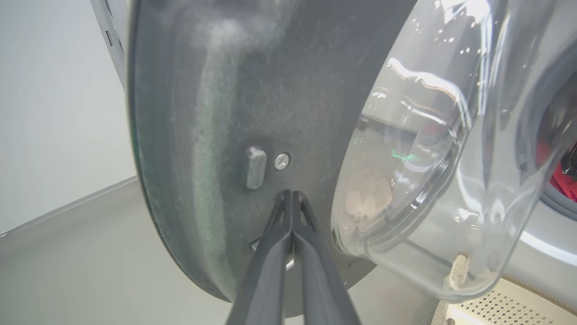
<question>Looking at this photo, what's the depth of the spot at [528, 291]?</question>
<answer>Approximately 0.349 meters.</answer>
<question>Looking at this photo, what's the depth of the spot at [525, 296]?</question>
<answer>Approximately 0.351 meters.</answer>
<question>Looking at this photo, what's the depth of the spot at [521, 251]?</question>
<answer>Approximately 0.345 meters.</answer>
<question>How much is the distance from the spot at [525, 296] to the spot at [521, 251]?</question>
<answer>Approximately 0.087 meters.</answer>
